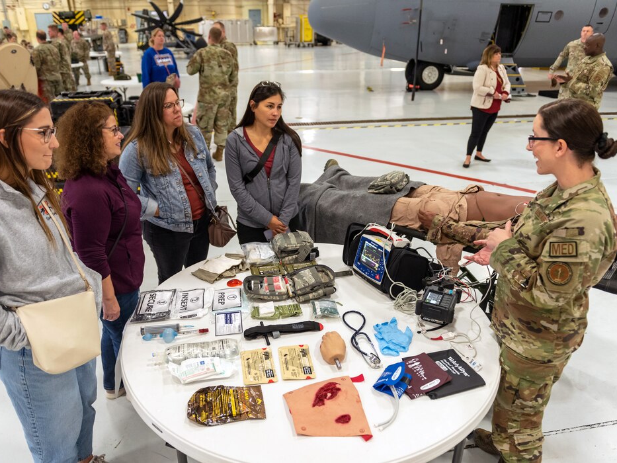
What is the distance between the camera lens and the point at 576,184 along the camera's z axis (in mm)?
1657

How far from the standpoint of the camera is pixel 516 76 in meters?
10.9

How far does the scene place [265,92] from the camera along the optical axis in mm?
2789

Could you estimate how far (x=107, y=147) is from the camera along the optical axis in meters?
2.00

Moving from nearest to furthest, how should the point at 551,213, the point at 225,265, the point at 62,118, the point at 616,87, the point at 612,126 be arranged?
1. the point at 551,213
2. the point at 62,118
3. the point at 225,265
4. the point at 612,126
5. the point at 616,87

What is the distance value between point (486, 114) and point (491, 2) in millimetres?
5400

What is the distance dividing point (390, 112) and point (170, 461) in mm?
9034

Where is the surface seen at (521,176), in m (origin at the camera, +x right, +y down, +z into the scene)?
(2.90, -0.74, 6.16)

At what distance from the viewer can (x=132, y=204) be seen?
2155mm

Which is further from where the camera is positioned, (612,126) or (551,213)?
(612,126)

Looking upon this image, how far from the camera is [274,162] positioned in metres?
2.98

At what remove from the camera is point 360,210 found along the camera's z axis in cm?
351

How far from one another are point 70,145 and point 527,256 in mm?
1933

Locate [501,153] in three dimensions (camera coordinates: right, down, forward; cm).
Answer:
(306, -123, 718)

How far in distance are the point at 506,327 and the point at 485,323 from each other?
0.23 m

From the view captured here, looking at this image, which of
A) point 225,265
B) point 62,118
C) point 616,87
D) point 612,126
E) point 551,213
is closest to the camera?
point 551,213

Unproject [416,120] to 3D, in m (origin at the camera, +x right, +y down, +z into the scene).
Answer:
(2.22, -2.30, 9.27)

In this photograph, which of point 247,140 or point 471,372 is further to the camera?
point 247,140

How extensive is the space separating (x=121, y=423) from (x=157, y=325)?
2.78ft

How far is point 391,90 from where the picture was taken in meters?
12.8

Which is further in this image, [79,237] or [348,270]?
[348,270]

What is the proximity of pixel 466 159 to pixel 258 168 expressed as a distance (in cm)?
445

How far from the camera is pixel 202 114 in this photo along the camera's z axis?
6.51m
